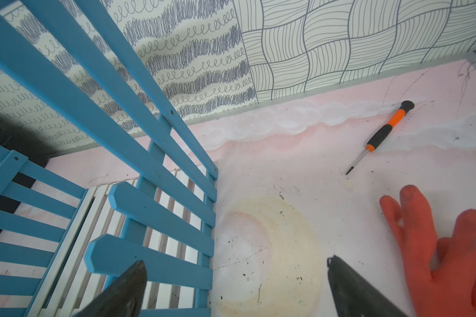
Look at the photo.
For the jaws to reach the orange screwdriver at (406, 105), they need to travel 245 millimeters right, 37 millimeters up and 213 millimeters forward.
